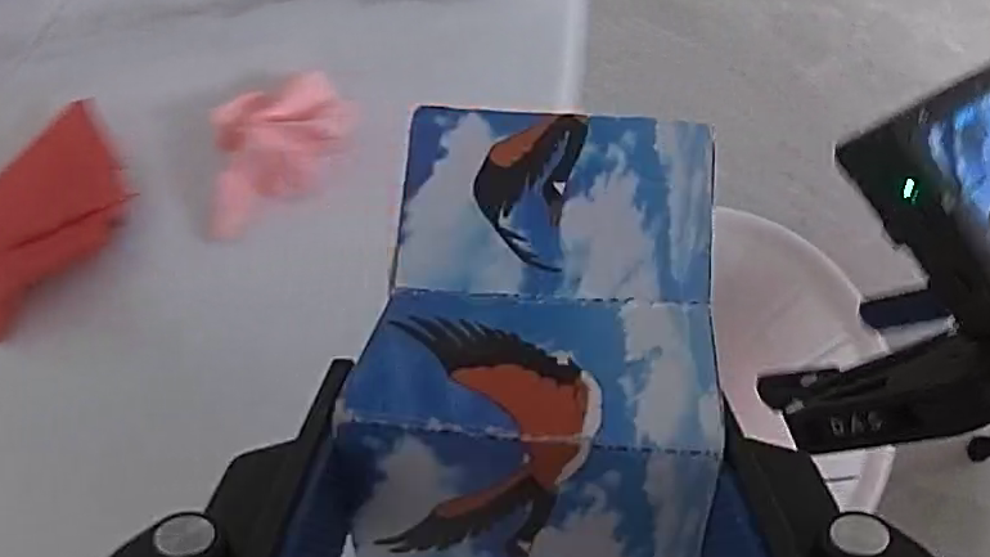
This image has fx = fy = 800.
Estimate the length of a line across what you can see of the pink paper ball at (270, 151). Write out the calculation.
True size ≈ 3.7 cm
Opposite edges: (238, 95), (296, 196)
Size in pixels = √((296 − 238)² + (196 − 95)²) = 116 px
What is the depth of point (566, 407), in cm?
9.8
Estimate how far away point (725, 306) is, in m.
0.566
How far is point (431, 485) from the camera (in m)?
0.099
